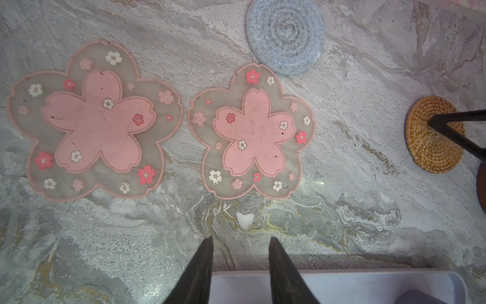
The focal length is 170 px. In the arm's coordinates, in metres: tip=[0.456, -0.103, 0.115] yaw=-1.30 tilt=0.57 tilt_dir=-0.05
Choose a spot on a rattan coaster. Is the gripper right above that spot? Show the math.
Rattan coaster: at (436, 152)
Spot straight below the gripper: (222, 204)
Error right in the picture ≈ 0.311 m
Error up in the picture ≈ 0.055 m
Picture right, in the arm's axes = (cos(yaw), sin(yaw)) = (cos(-1.30), sin(-1.30)) = (0.267, -0.964)
Picture up, in the arm's axes = (-sin(yaw), cos(yaw)) = (0.964, 0.267)
Move = error right × picture right + error up × picture up = 0.311 × (0.267, -0.964) + 0.055 × (0.964, 0.267) = (0.136, -0.285) m
New position = tip + move = (0.456, -0.103) + (0.136, -0.285) = (0.592, -0.388) m
Distance to move = √(0.136² + (-0.285)²) = 0.316 m
Lined up (within 0.02 m)? 0.316 ≥ 0.02, so no
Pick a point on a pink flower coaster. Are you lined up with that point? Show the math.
Pink flower coaster: at (254, 126)
Spot straight below the gripper: (222, 204)
Error right in the picture ≈ 0.038 m
Error up in the picture ≈ 0.085 m
Picture right, in the arm's axes = (cos(yaw), sin(yaw)) = (cos(-1.30), sin(-1.30)) = (0.267, -0.964)
Picture up, in the arm's axes = (-sin(yaw), cos(yaw)) = (0.964, 0.267)
Move = error right × picture right + error up × picture up = 0.038 × (0.267, -0.964) + 0.085 × (0.964, 0.267) = (0.092, -0.014) m
New position = tip + move = (0.456, -0.103) + (0.092, -0.014) = (0.548, -0.117) m
Distance to move = √(0.092² + (-0.014)²) = 0.093 m
Lined up (within 0.02 m)? 0.093 ≥ 0.02, so no
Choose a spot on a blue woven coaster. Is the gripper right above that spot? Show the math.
Blue woven coaster: at (284, 23)
Spot straight below the gripper: (222, 204)
Error right in the picture ≈ 0.076 m
Error up in the picture ≈ 0.204 m
Picture right, in the arm's axes = (cos(yaw), sin(yaw)) = (cos(-1.30), sin(-1.30)) = (0.267, -0.964)
Picture up, in the arm's axes = (-sin(yaw), cos(yaw)) = (0.964, 0.267)
Move = error right × picture right + error up × picture up = 0.076 × (0.267, -0.964) + 0.204 × (0.964, 0.267) = (0.217, -0.019) m
New position = tip + move = (0.456, -0.103) + (0.217, -0.019) = (0.673, -0.122) m
Distance to move = √(0.217² + (-0.019)²) = 0.218 m
Lined up (within 0.02 m)? 0.218 ≥ 0.02, so no
